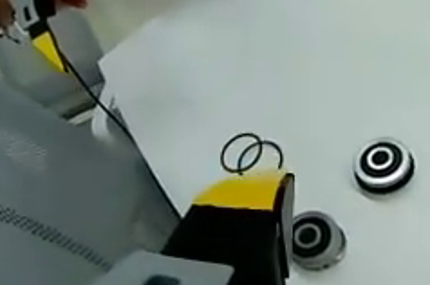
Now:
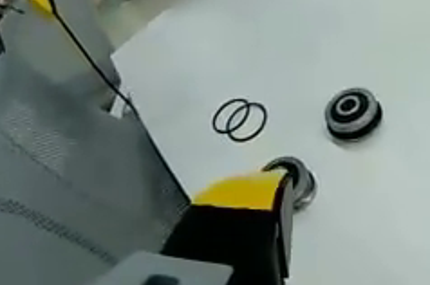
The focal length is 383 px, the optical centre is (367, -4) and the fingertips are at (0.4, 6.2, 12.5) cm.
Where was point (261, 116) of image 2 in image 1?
[276, 156]
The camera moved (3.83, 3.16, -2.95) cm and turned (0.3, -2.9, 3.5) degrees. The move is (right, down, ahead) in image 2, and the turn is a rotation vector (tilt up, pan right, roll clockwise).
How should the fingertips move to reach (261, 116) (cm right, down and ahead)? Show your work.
Match in image 1: (276, 156)
Lens distortion: too large to triangulate
Depth by eye ≈ 33.3 cm
Right of the camera ≈ -9.8 cm
Down from the camera ≈ 11.2 cm
From the fingertips = (right, down, depth) − fingertips = (-9.8, 11.2, 33.3) − (0.4, 6.2, 12.5) = (-10.2, 5.0, 20.8) cm
Between the fingers? no
